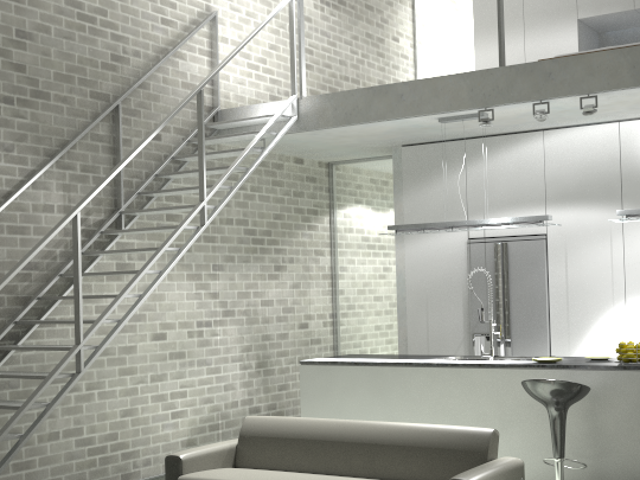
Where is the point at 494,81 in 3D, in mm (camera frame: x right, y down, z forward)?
(1377, -1258, 8557)

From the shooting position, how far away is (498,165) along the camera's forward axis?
10.1m

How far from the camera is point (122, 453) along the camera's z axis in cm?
854

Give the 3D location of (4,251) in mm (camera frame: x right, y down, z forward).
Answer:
(-2311, 85, 7532)

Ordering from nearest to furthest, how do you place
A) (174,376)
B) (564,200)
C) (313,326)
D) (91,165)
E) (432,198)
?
(91,165) < (174,376) < (564,200) < (432,198) < (313,326)

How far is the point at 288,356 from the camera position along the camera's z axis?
10851 millimetres

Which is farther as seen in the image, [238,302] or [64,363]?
[238,302]

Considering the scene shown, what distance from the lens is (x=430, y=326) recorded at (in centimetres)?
1039

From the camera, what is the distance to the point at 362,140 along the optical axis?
1019 cm

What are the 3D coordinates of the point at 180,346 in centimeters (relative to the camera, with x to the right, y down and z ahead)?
(-124, 95, 929)

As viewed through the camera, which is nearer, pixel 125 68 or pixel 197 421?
pixel 125 68

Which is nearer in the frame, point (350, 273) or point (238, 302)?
point (238, 302)

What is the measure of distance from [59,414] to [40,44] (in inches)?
112

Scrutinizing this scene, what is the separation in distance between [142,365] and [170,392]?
45cm

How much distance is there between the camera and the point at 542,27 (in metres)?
12.2

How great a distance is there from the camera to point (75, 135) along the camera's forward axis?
27.1 ft

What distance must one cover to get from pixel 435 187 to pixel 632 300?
2.13 metres

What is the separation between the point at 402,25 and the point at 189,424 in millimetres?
6506

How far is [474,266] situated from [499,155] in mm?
1061

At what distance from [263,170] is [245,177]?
6.38 ft

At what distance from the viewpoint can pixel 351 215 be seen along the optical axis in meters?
11.6

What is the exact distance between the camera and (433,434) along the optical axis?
649 centimetres

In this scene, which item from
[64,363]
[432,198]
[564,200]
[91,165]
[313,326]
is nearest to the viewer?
[64,363]
